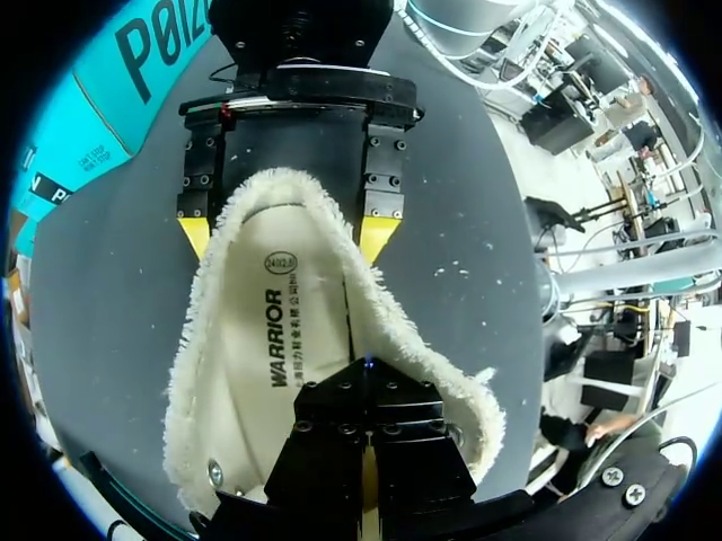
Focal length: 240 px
depth to the point at column 192, row 236	9.7 centimeters
the point at column 553, row 240 to the point at column 485, row 370 depth separation	69.2 centimeters
the point at column 536, row 209 range from camera	71.6 centimeters
